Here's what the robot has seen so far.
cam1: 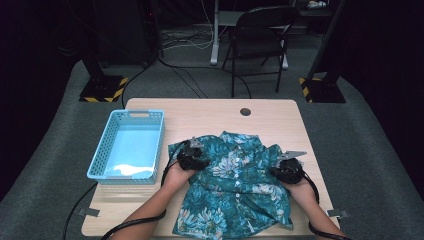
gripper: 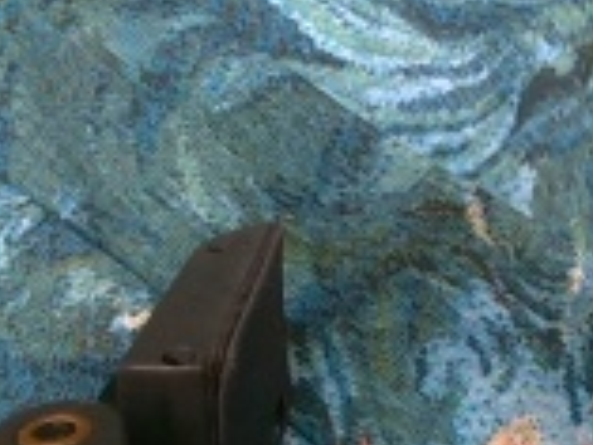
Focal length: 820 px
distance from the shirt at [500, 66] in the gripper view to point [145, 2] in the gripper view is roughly 56 millimeters
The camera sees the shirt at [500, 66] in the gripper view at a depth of 117 millimeters.
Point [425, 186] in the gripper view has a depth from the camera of 103 millimeters.
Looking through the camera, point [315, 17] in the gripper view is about 127 millimeters away.
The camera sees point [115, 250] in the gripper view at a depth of 104 millimeters.
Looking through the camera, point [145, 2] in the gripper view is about 132 millimeters away.
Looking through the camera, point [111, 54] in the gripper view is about 125 millimeters away.
